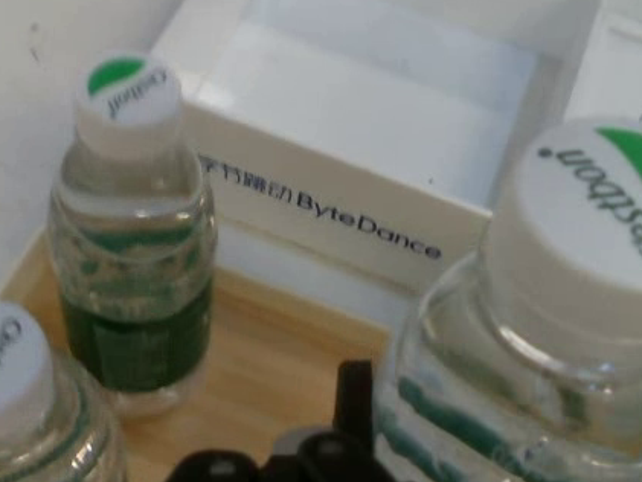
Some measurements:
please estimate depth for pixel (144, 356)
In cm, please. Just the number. 35.4
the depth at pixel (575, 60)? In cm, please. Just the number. 49.1
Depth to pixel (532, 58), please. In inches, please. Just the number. 22.2
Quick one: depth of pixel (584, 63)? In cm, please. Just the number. 45.9
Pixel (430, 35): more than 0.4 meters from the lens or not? Yep
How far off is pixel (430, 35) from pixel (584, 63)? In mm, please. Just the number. 128
